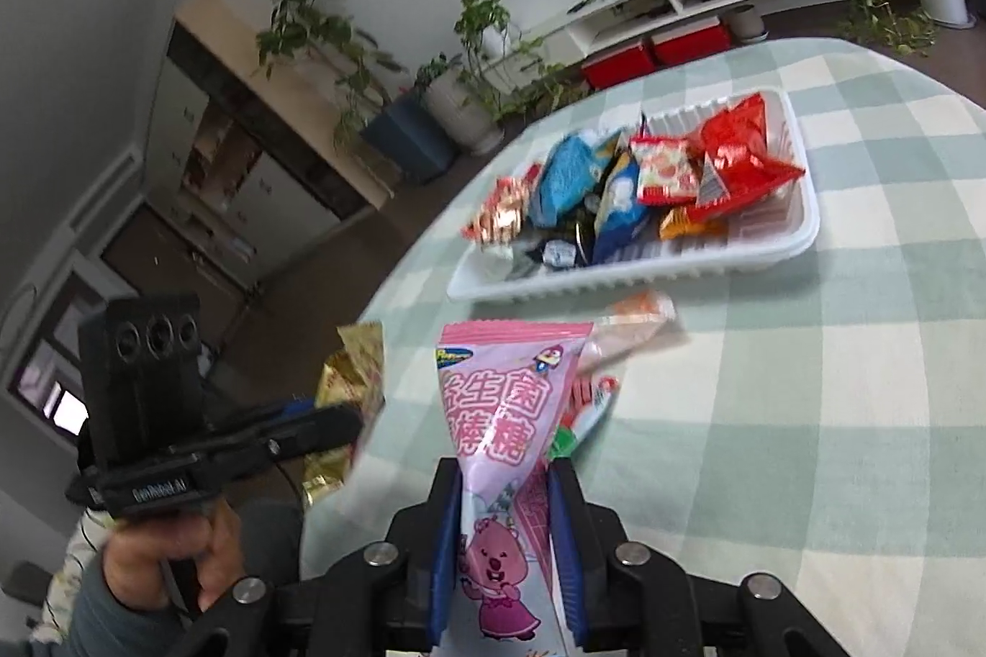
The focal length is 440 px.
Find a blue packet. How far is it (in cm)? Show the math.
Pixel: (623, 216)
Edges: (600, 203), (647, 217)
Size in pixels = √((647 - 600)² + (217 - 203)²) = 49 px
Physical size ≈ 3.0 cm
Depth = focal length · physical size / size in pixels = 440 · 3.0 / 49 = 26.9 cm
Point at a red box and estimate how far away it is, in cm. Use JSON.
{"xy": [695, 40], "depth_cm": 132.9}
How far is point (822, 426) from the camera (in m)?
0.145
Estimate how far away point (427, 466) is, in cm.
28.5
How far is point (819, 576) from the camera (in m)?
0.114
